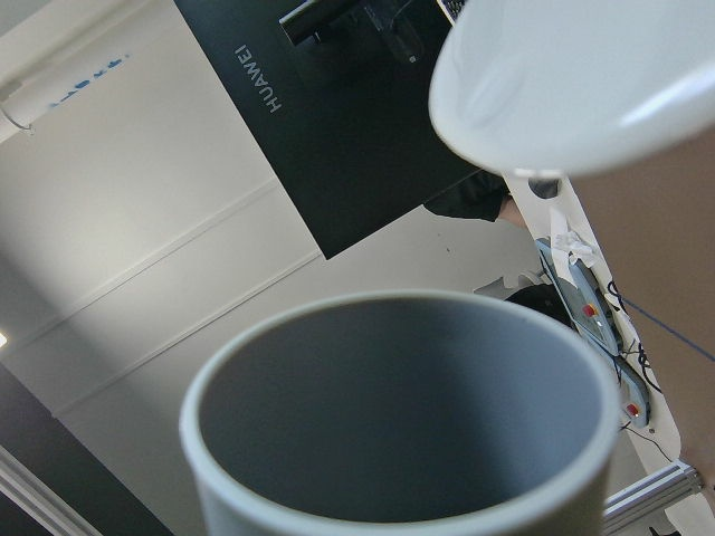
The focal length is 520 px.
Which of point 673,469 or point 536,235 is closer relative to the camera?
point 673,469

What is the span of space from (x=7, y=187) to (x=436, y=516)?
3.109m

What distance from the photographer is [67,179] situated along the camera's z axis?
2622mm

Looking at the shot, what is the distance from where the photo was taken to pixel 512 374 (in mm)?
130

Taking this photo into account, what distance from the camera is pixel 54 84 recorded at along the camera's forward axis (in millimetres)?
1996

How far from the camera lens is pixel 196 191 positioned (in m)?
2.643

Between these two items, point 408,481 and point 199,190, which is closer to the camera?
point 408,481

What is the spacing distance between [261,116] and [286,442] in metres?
0.676

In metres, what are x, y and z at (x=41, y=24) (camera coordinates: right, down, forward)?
(-1.127, -0.862, 1.825)

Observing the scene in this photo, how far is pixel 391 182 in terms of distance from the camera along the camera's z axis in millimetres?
727

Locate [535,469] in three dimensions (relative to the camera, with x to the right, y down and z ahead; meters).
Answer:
(0.044, 0.050, 0.127)

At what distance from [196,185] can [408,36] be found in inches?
83.35

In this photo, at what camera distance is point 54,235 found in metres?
2.684

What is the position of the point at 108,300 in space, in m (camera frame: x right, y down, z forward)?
(-1.340, 0.186, 2.766)

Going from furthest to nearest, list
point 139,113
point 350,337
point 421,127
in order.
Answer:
point 139,113 > point 421,127 > point 350,337

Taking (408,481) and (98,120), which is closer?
(408,481)

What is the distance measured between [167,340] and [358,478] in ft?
9.501

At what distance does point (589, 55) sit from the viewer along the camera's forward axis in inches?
3.80

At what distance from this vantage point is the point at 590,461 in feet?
0.297

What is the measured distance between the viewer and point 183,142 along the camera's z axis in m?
2.589

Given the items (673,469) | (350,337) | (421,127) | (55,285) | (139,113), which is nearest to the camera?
(350,337)

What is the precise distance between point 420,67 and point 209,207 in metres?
2.119

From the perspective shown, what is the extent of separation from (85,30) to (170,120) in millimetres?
672
